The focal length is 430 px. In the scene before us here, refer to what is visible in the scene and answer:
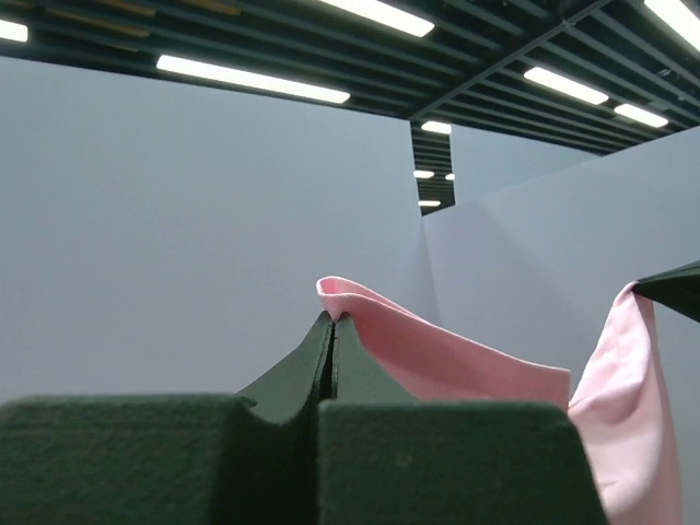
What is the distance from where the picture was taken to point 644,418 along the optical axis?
0.36 meters

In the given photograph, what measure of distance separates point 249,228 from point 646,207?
0.73 m

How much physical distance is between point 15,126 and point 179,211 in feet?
0.88

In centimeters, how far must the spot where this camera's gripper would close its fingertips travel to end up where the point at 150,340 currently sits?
69.6

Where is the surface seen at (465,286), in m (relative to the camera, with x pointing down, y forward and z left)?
(0.045, 1.064, -0.279)

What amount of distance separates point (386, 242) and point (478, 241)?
0.22 m

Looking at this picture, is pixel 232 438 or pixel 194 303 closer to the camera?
pixel 232 438

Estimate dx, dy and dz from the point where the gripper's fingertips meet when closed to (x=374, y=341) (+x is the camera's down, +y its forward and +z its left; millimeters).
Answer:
(11, 23, -15)

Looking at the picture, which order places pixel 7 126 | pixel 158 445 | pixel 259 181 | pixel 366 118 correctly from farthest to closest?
1. pixel 366 118
2. pixel 259 181
3. pixel 7 126
4. pixel 158 445

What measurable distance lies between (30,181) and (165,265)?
23.8 cm

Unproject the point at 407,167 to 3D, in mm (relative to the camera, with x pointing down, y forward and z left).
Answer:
(-262, 1124, -143)

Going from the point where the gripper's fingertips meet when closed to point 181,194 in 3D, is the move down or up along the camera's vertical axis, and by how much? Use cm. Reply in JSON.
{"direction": "up", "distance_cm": 15.6}

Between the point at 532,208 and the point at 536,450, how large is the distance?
3.167ft

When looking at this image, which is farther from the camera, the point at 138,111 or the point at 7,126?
the point at 138,111

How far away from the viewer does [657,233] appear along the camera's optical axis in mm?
719

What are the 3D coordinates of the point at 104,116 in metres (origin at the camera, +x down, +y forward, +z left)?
(-0.261, 0.731, 0.428)

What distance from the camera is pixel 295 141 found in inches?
37.09

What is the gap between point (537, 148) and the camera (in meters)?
1.28

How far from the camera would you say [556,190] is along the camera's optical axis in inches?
34.10

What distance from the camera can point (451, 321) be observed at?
1098mm

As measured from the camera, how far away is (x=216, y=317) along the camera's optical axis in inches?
31.89

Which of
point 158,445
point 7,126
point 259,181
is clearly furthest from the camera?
point 259,181

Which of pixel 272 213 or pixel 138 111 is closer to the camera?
pixel 138 111

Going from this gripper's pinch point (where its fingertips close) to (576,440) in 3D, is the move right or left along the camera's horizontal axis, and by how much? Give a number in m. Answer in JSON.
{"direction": "right", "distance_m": 0.024}

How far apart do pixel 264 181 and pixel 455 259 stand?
0.51 m

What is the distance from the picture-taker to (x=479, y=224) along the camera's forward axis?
3.368 feet

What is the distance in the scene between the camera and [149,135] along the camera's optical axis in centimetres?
76.9
